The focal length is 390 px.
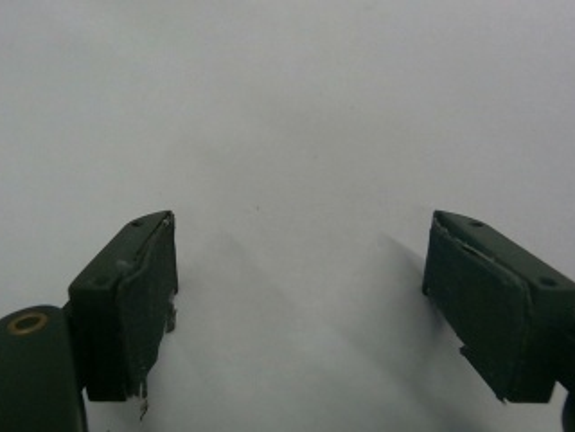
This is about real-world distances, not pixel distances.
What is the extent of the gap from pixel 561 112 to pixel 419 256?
84 mm

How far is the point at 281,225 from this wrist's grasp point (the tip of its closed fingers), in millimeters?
8

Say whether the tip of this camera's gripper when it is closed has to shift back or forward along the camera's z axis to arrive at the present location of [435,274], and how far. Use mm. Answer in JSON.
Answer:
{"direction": "back", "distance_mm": 22}

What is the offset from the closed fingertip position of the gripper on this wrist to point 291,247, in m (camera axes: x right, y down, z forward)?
(-0.002, 0.003, 0.002)

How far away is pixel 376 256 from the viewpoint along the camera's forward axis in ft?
0.38

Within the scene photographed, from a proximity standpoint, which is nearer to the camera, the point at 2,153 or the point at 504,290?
the point at 504,290

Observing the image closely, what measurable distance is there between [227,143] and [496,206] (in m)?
0.09

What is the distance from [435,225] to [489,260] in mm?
19

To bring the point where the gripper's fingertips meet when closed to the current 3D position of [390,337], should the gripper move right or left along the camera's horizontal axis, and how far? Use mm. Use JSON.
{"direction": "right", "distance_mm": 24}

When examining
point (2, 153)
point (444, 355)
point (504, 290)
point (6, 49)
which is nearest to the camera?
point (504, 290)

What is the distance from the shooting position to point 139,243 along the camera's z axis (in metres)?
0.07

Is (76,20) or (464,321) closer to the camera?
(464,321)

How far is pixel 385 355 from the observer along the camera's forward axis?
10.2cm

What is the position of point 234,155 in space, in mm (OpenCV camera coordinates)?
(-18, -20, 129)

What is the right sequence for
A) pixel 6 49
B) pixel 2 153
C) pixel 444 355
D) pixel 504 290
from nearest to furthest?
1. pixel 504 290
2. pixel 444 355
3. pixel 2 153
4. pixel 6 49

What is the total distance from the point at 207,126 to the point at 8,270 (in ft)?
0.25

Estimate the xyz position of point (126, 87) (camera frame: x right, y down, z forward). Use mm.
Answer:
(-60, -48, 142)

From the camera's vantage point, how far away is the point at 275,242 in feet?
0.38

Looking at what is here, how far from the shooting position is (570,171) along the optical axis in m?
0.13

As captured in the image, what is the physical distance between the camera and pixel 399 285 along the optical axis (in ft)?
0.36

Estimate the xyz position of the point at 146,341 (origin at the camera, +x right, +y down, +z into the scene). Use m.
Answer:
(-0.026, 0.023, 0.071)

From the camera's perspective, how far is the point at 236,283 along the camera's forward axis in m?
0.11

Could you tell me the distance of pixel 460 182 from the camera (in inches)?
5.06

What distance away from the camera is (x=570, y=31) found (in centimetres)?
16.8

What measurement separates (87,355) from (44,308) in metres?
0.01

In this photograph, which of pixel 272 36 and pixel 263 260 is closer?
pixel 263 260
